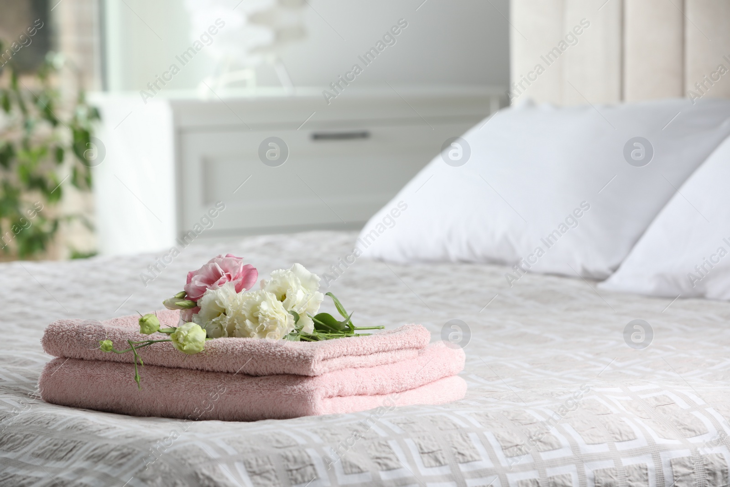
Q: Please, the length of the top pink towel at (x=234, y=348)?
A) 23 centimeters B) 33 centimeters
A: B) 33 centimeters
Q: how long the bouquet of flowers is?
A) 14 centimeters B) 25 centimeters C) 8 centimeters
A: B) 25 centimeters
Q: Sanity check: how long is the dresser drawer really?
A) 111 centimeters B) 71 centimeters
A: B) 71 centimeters
Q: From end to end, how long is the pink eustoma flower at (x=221, y=276)?
A) 7 centimeters B) 4 centimeters
A: A) 7 centimeters
Q: When you look at this picture and think about how far things are from the camera, which would you say is nearer, the dresser drawer or the top pink towel at (x=234, y=348)?
A) the top pink towel B) the dresser drawer
A: A) the top pink towel
